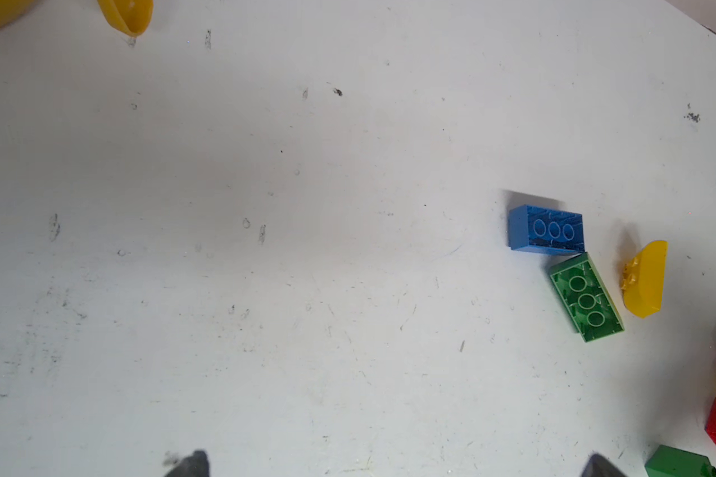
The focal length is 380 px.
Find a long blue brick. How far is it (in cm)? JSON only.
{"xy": [547, 227], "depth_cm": 30.4}
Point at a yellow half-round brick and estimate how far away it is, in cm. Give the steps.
Location: (645, 280)
Edge pixels: (638, 317), (645, 246)
Span in pixels = sqrt((645 - 638)^2 + (317 - 246)^2) = 71 px
Real span: about 6.1 cm
Distance from the camera = focal length * real span / span in pixels = 380 * 6.1 / 71 = 32.6 cm
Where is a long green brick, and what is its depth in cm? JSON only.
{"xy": [586, 297], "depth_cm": 31.7}
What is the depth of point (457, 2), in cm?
32.6
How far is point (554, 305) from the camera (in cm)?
32.6
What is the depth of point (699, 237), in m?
0.44
